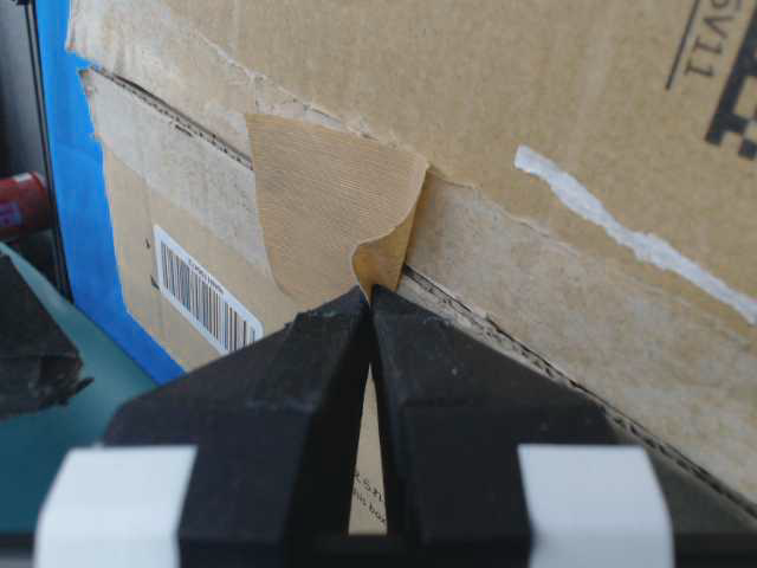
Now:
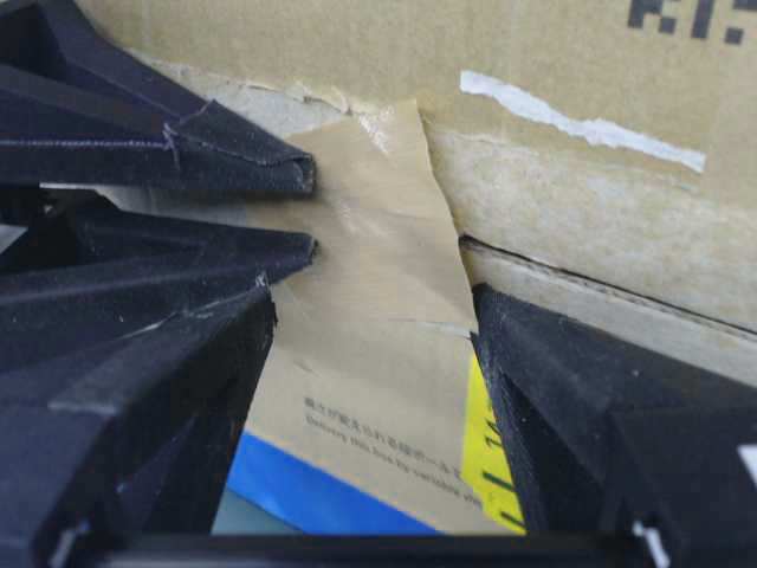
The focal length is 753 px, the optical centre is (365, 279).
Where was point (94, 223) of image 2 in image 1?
moved
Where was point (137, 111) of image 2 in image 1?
moved
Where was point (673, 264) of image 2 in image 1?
[701, 416]
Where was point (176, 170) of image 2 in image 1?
moved
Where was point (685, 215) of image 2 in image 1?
[725, 367]
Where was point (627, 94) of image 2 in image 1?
[688, 214]
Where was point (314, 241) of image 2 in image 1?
moved
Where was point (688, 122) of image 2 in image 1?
[750, 264]
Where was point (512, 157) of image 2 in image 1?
[553, 251]
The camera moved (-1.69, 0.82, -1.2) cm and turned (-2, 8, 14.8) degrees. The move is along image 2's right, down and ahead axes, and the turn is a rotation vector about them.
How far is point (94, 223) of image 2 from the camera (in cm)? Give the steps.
Same point in image 1: it moved, so can't triangulate
Depth ≈ 17.3 cm
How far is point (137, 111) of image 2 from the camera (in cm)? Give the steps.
Same point in image 1: it moved, so can't triangulate
Depth ≈ 14.6 cm
